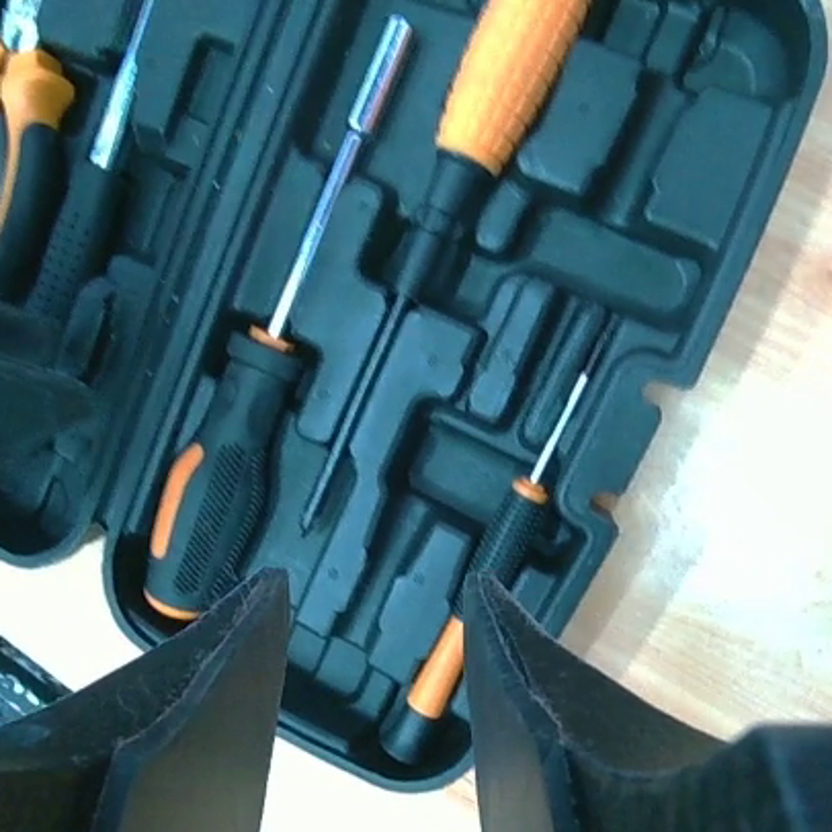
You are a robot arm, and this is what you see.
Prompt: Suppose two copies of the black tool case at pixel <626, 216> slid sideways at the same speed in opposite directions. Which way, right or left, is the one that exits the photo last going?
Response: left

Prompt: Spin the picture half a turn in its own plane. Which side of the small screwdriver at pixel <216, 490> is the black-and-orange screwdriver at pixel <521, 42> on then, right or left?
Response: left

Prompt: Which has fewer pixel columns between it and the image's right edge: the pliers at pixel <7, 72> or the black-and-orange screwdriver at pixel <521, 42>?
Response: the black-and-orange screwdriver

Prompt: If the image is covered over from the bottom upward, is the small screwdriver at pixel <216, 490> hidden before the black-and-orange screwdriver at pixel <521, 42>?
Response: yes

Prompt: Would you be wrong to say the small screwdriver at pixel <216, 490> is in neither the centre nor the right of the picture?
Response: no

